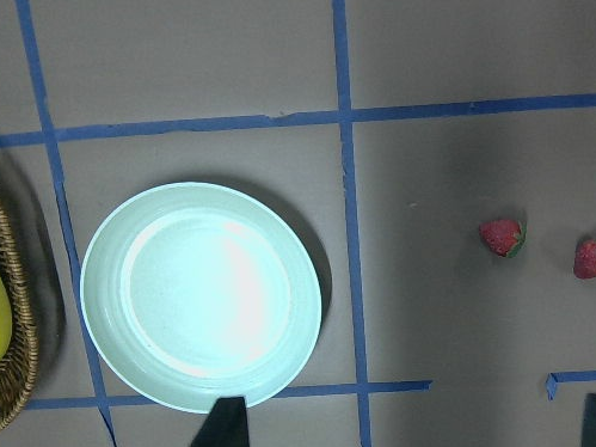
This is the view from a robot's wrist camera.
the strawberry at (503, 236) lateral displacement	3 in to the right
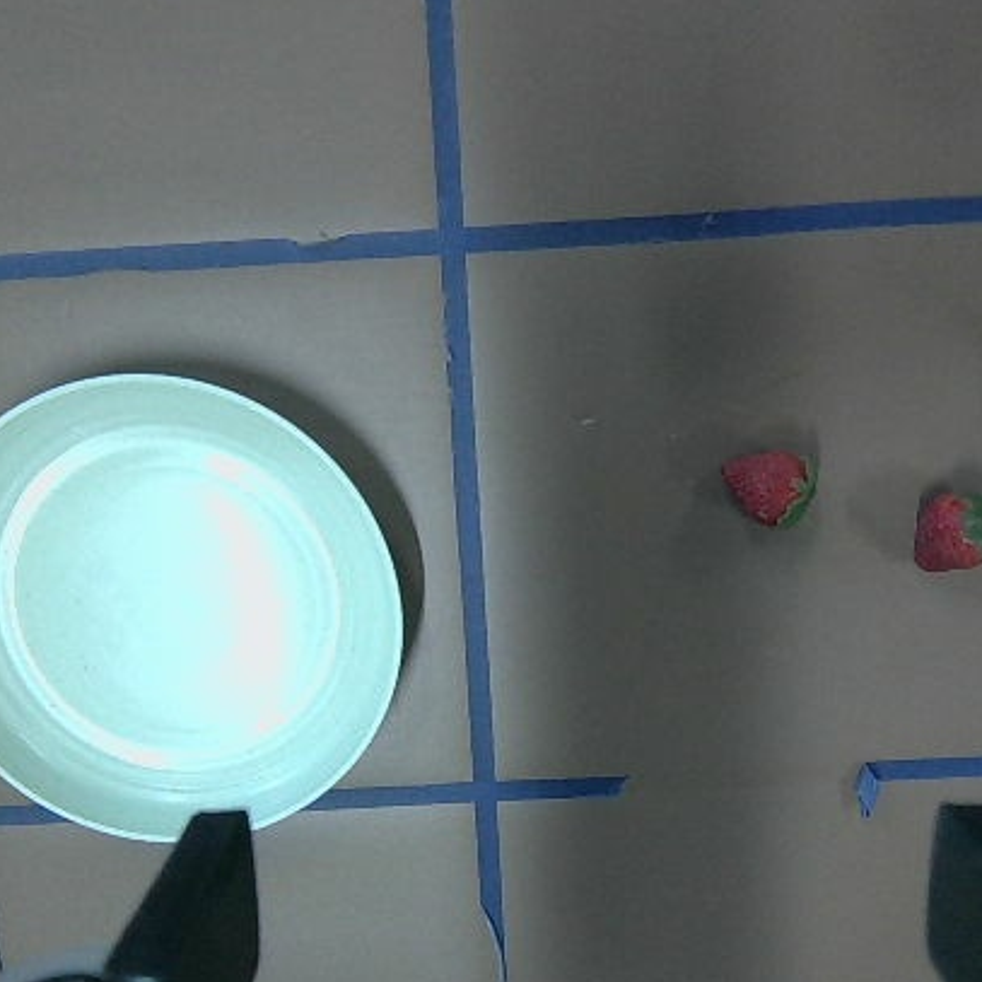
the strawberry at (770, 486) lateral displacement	3 in to the right
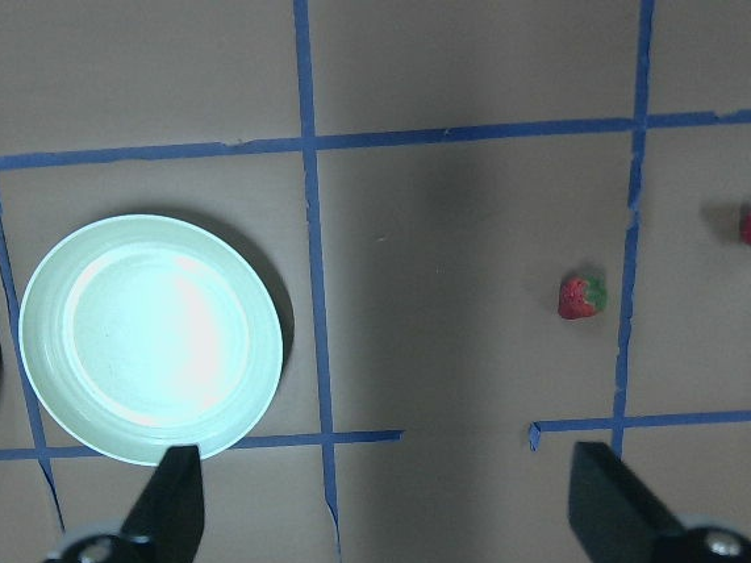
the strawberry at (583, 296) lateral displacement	6 in to the right
